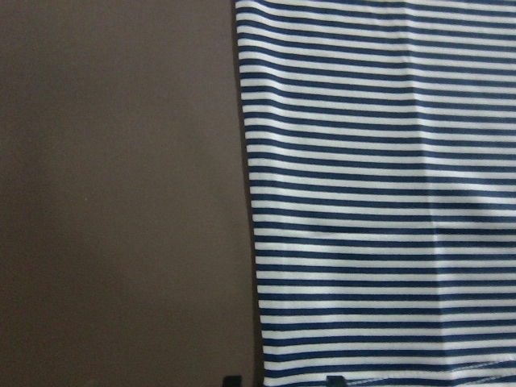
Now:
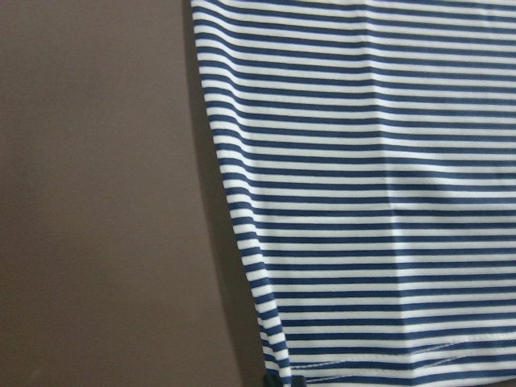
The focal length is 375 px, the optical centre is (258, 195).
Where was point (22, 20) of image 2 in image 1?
[78, 39]
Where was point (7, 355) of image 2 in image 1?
[60, 365]
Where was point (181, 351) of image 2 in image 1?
[227, 365]
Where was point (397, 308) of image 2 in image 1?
[438, 325]
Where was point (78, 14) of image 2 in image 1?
[132, 34]
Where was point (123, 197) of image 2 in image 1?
[173, 212]
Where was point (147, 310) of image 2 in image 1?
[195, 323]
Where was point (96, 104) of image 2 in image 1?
[148, 121]
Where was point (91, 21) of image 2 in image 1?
[144, 40]
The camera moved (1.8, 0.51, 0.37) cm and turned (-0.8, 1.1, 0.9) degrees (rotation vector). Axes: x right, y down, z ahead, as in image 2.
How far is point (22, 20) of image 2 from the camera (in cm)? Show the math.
Match in image 1: (78, 39)
Lens distortion: small
With the camera's turn undone = (78, 39) rotated by (0.8, -1.1, -0.9) degrees = (65, 34)
Disparity in x = 65 - 22 = 43 px
Pixels from centre = 65 - 258 = -193 px
Depth = (focal length × move right - pixels from centre × move ahead) / disparity = (375 × 1.8 - (-193) × 0.37) / 43 = (675 - (-71.41)) / 43 = 746.41 / 43 = 17.4 cm
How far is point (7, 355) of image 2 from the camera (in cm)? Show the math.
Match in image 1: (60, 365)
Lens distortion: small
With the camera's turn undone = (60, 365) rotated by (0.8, -1.1, -0.9) degrees = (55, 364)
Disparity in x = 55 - 7 = 48 px
Pixels from centre = 55 - 258 = -203 px
Depth = (focal length × move right - pixels from centre × move ahead) / disparity = (375 × 1.8 - (-203) × 0.37) / 48 = (675 - (-75.11)) / 48 = 750.11 / 48 = 15.6 cm
